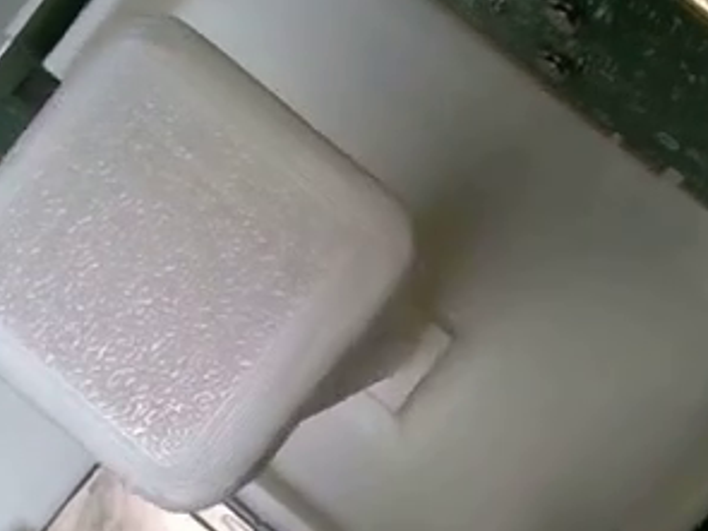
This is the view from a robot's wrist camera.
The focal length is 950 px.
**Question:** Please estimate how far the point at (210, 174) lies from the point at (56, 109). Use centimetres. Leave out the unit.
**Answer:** 1.3

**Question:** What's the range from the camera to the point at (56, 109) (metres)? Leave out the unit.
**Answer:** 0.070

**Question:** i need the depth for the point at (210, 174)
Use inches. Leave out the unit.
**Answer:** 2.7

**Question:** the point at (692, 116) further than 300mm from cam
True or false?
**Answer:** false

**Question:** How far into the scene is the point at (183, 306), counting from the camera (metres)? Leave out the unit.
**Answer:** 0.067

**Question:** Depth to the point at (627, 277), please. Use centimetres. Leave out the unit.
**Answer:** 20.4

